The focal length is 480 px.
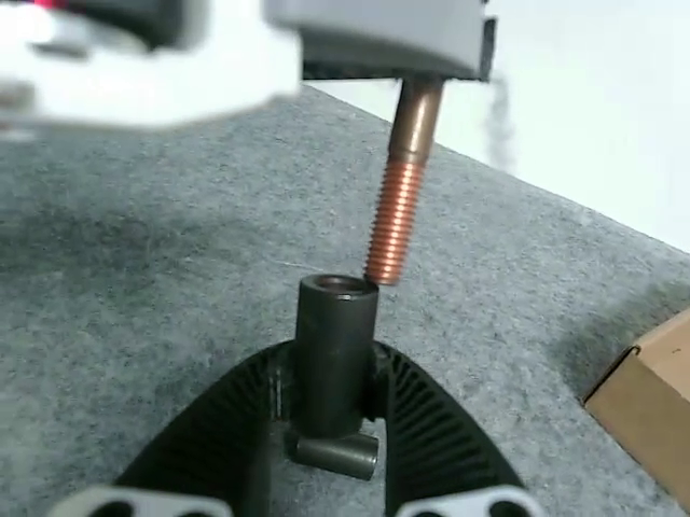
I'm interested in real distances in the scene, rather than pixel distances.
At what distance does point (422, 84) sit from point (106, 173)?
0.976ft

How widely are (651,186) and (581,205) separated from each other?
54 mm

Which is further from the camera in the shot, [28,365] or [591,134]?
[591,134]

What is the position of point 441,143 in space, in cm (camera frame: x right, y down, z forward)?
(8.2, -11.3, 47.5)

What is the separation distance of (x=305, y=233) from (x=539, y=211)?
0.203 metres

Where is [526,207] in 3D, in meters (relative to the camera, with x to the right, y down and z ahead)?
(0.141, -0.044, 0.408)

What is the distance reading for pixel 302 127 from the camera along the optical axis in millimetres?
448

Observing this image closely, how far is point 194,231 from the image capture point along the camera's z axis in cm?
30.8

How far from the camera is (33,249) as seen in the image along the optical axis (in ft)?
0.881

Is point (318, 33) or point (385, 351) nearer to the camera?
point (318, 33)

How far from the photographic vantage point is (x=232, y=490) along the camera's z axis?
0.075 meters

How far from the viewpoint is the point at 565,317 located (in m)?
0.316

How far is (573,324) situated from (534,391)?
0.232 ft

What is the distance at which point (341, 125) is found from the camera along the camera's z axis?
0.466 m

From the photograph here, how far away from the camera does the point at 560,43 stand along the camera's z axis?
0.387m

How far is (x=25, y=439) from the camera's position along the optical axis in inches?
7.58

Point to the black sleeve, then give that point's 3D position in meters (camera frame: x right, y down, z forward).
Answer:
(336,335), at (-0.004, 0.016, 0.102)

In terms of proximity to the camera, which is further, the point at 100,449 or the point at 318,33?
the point at 100,449
